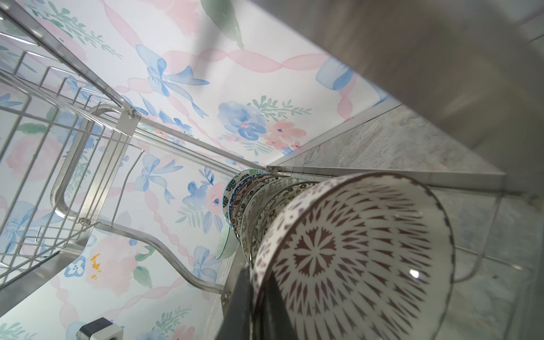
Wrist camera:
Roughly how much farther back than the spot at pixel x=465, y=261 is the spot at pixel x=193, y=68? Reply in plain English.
That's about 235 millimetres.
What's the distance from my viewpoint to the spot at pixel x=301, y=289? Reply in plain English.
Depth: 120 millimetres.
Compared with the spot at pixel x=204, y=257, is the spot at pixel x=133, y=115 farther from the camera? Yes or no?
No
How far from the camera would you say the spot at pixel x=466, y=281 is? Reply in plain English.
Roughly 141 millimetres from the viewpoint.
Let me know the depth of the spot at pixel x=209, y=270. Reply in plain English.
787 millimetres or so.
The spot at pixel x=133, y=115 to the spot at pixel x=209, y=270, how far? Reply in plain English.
About 656 millimetres.
